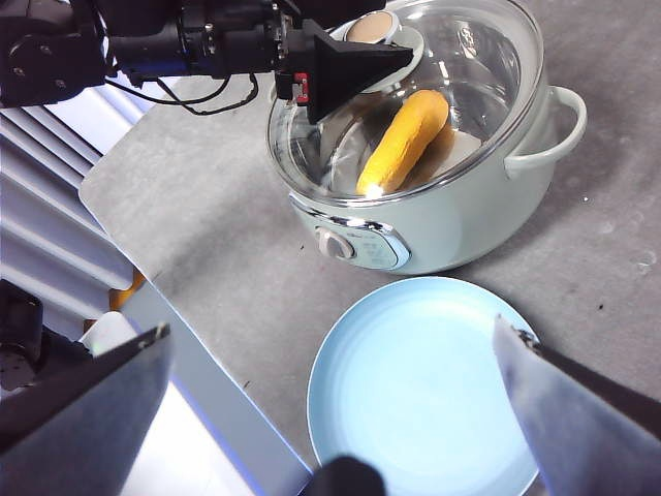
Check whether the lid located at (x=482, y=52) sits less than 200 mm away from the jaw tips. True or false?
false
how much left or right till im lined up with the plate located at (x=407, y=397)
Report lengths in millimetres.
59 mm right
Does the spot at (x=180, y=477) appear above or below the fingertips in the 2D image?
below
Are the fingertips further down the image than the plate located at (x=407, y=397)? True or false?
false
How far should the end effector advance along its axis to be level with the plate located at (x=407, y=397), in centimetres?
20.7 cm
